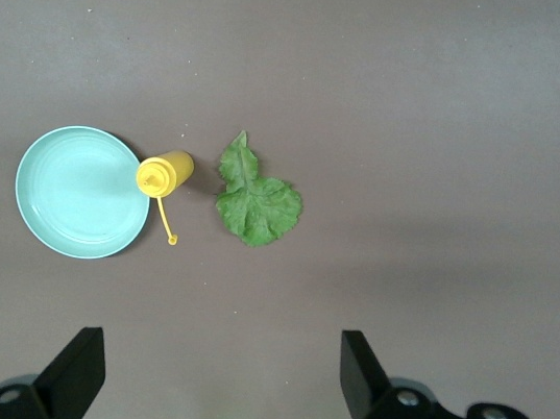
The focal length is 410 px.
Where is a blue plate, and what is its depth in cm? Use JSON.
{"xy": [79, 198], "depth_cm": 60.9}
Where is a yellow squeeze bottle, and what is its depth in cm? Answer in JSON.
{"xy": [161, 174], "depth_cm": 45.3}
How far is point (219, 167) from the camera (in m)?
0.60
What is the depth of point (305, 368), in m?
0.66
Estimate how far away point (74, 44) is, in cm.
57.4
